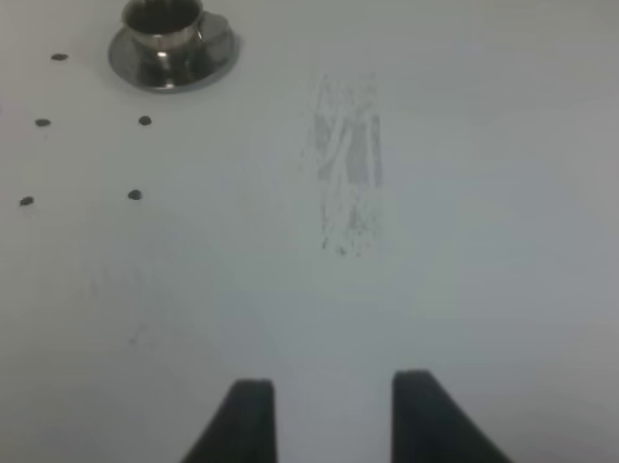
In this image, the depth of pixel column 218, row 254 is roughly 44 cm.
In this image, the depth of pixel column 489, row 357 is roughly 39 cm.
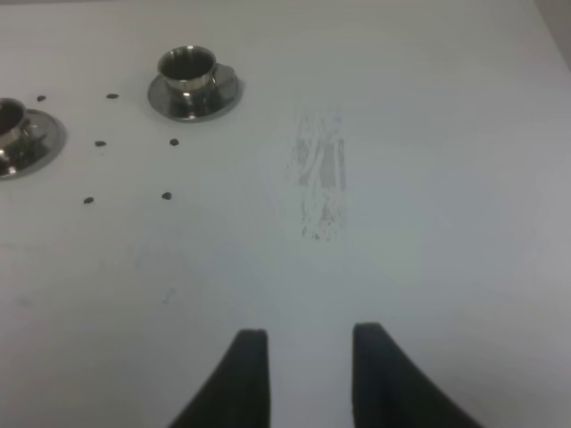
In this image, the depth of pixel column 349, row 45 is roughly 61 cm.
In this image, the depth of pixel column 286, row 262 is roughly 42 cm.
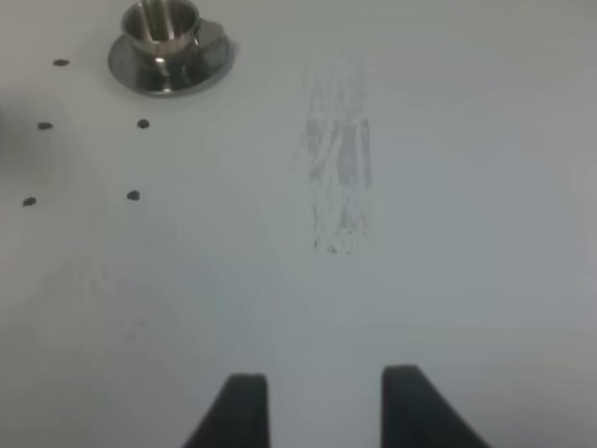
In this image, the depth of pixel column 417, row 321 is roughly 40 cm.
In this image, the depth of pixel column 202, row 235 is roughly 45 cm.
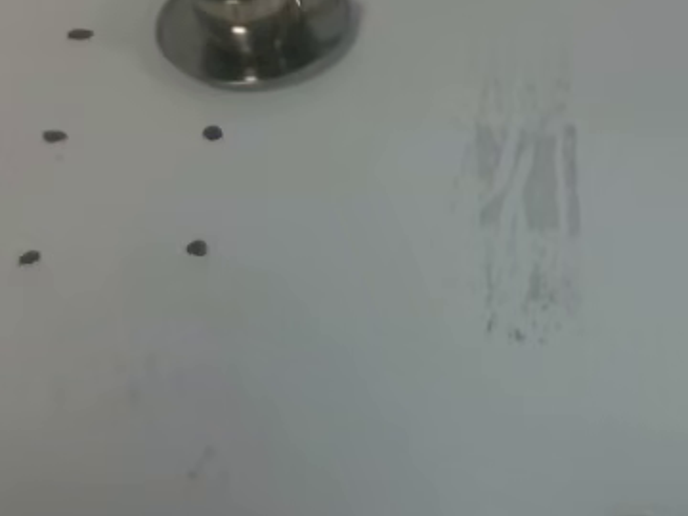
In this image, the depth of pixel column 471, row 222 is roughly 48 cm.
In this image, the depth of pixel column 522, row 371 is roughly 42 cm.
